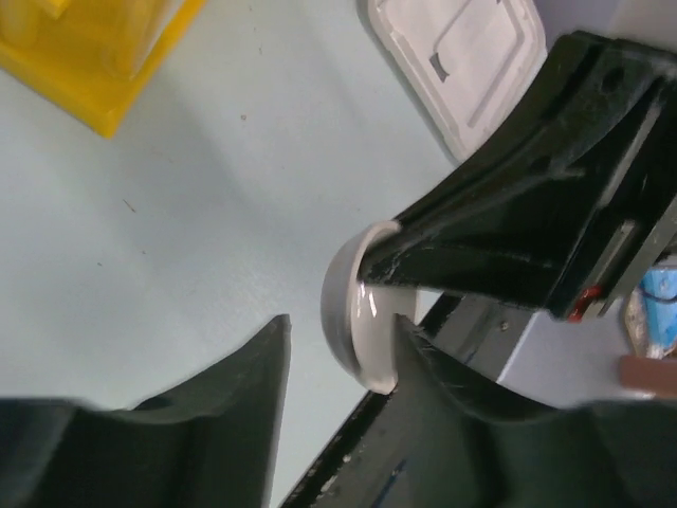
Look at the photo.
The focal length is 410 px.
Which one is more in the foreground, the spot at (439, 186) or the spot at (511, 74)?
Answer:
The spot at (439, 186).
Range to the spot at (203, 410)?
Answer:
About 66 mm.
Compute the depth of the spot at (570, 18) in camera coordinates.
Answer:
About 627 mm.
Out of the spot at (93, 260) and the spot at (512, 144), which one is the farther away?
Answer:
The spot at (93, 260).
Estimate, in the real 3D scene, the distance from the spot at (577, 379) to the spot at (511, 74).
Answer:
About 457 mm.
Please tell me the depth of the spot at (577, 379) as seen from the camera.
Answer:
About 629 mm.
